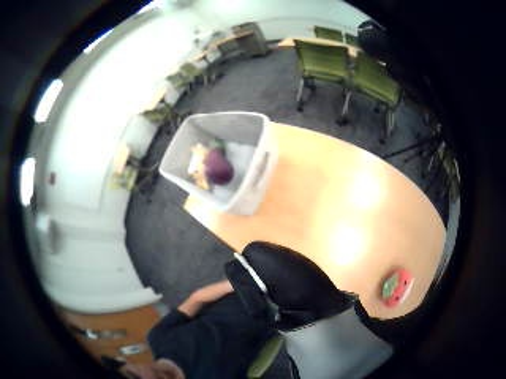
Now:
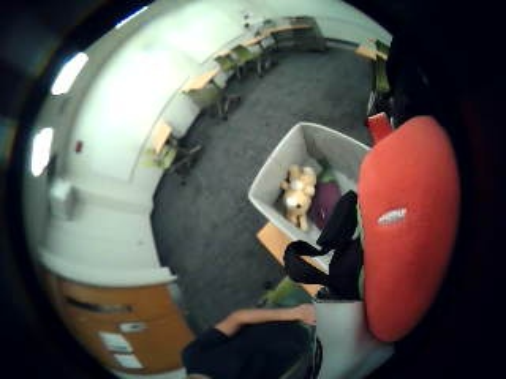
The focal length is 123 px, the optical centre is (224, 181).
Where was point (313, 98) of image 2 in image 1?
[254, 98]
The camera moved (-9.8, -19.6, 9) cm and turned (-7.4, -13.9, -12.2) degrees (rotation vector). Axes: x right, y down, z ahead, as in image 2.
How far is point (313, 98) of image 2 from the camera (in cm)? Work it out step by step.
Same point in image 1: (254, 98)
Lens distortion: too large to triangulate
Estimated depth ≈ 121.4 cm
